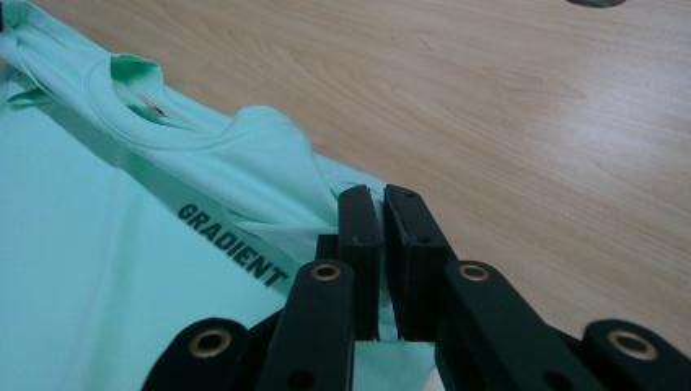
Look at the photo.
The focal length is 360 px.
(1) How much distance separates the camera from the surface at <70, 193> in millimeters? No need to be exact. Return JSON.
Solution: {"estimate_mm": 173}
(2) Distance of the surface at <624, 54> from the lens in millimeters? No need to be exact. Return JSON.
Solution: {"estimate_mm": 226}
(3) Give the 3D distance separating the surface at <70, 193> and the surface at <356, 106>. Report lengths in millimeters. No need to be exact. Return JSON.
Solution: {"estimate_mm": 156}
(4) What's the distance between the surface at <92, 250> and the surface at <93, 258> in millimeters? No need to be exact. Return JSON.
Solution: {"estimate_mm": 5}
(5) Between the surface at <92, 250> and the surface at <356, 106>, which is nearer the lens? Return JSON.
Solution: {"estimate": "surface at <92, 250>"}
